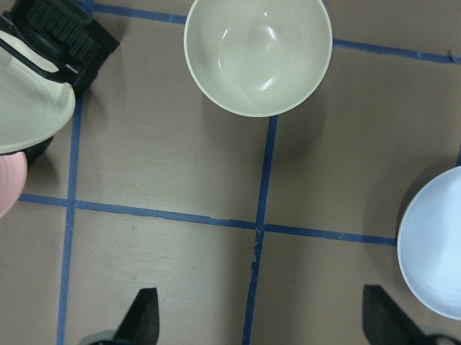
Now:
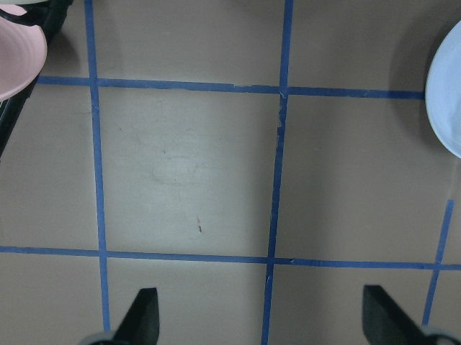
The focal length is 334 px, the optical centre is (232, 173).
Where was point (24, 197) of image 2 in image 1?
out of view
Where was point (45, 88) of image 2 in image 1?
[20, 205]
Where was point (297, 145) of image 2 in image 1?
[270, 281]
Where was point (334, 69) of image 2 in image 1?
[310, 211]
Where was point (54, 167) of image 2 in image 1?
[17, 285]
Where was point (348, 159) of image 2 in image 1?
[321, 299]
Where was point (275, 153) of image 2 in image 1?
[248, 287]
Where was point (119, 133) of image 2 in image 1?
[90, 255]
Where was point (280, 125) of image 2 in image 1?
[255, 260]
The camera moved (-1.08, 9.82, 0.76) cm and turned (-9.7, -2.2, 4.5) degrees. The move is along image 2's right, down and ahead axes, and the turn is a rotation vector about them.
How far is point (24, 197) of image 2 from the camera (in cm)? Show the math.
Match in image 1: out of view, so can't triangulate
Depth ≈ 46.6 cm
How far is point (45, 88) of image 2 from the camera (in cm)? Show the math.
Match in image 1: (20, 205)
Lens distortion: small
With the camera's turn undone = (20, 205) rotated by (9.7, 2.2, -4.5) degrees = (40, 164)
Disparity in y = 164 - 88 = 76 px
Pixels from centre = 164 - 173 = -9 px
Depth = (focal length × move down - pixels from centre × move ahead) / disparity = (334 × 9.82 - (-9) × 0.76) / 76 = (3279.88 - (-6.84)) / 76 = 3286.72 / 76 = 43.2 cm
